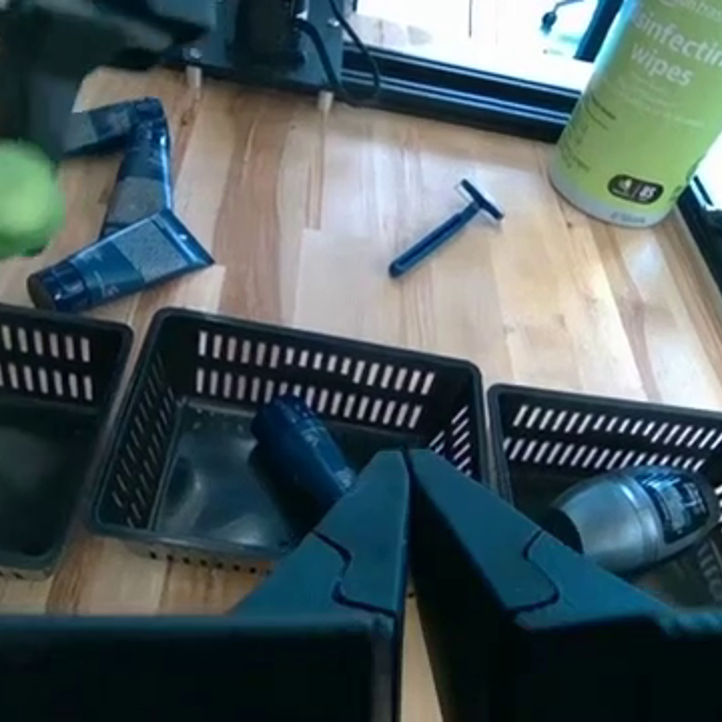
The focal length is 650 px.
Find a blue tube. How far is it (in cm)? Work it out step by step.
Position in the image: (153, 251)
Edge pixels: (103, 240), (129, 294)
Size in the image = √((129 - 103)² + (294 - 240)²) = 60 px
True size ≈ 3.5 cm
Depth = focal length · true size / size in the image = 650 · 3.5 / 60 = 37.9 cm
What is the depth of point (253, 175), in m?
0.46
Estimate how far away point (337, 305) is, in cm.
39.4
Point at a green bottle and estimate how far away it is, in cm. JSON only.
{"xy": [688, 51], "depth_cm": 40.8}
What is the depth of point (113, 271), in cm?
35.2
